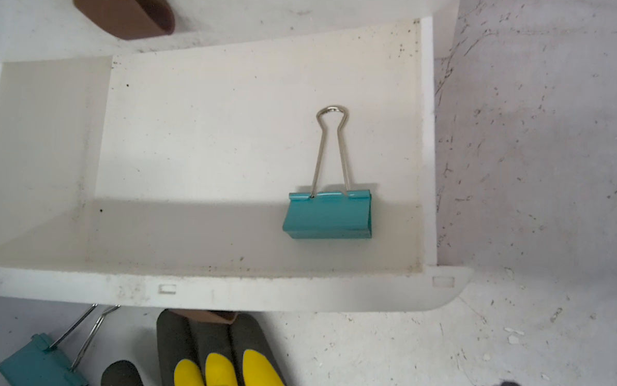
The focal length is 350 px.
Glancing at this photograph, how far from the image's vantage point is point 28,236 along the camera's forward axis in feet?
0.774

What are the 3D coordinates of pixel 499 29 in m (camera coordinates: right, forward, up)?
(0.129, 0.220, 0.102)

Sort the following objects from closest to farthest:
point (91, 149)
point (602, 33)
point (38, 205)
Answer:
point (602, 33), point (38, 205), point (91, 149)

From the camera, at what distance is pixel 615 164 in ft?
0.609

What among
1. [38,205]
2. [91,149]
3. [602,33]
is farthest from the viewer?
[91,149]

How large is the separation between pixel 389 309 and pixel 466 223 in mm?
97

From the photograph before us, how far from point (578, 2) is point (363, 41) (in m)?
0.143

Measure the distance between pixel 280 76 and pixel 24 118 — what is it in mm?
153

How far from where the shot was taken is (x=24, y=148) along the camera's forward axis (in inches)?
9.23

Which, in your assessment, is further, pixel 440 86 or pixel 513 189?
pixel 440 86

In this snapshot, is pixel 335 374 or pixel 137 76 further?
pixel 137 76

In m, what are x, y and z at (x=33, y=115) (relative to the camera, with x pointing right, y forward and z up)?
(-0.163, 0.240, 0.043)

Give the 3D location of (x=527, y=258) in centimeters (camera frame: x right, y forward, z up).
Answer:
(13.3, 19.2, -3.7)

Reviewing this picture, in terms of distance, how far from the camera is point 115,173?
0.278 m

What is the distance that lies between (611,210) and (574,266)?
3.8 centimetres

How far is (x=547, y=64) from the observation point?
207 mm

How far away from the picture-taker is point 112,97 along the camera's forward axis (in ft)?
0.954

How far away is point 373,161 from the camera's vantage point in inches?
8.74

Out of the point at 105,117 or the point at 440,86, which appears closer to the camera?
the point at 440,86

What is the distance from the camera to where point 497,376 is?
0.610 feet

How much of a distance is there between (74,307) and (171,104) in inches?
6.09

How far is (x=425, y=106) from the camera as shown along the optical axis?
149 millimetres

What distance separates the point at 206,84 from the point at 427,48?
17.1cm
